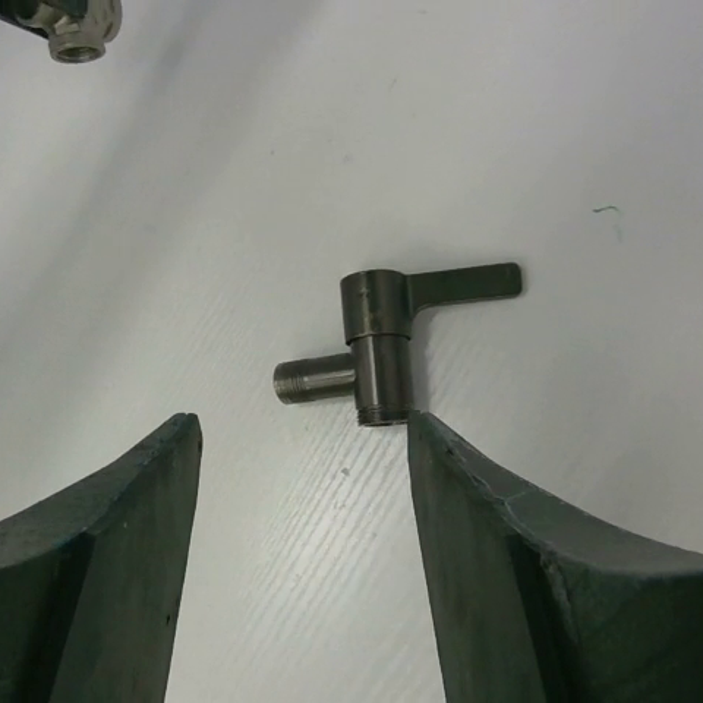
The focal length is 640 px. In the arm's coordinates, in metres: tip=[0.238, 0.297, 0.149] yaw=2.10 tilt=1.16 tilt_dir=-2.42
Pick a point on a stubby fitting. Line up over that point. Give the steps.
Stubby fitting: at (387, 296)
Where the gripper would land: (431, 461)
Gap right in the picture: about -0.010 m
Gap up in the picture: about 0.067 m
Picture right, in the arm's axes = (cos(yaw), sin(yaw)) = (cos(2.10), sin(2.10)) = (-0.505, 0.863)
Picture up, in the arm's axes = (-sin(yaw), cos(yaw)) = (-0.863, -0.505)
Move = gap right * picture right + gap up * picture up = -0.010 * (-0.505, 0.863) + 0.067 * (-0.863, -0.505) = (-0.053, -0.042) m
Goal = tip + move = (0.238, 0.297) + (-0.053, -0.042) = (0.185, 0.255) m
Distance to move = sqrt((-0.053)^2 + (-0.042)^2) = 0.068 m
Lined up before moving (within 0.02 m)? 0.068 >= 0.02, so no
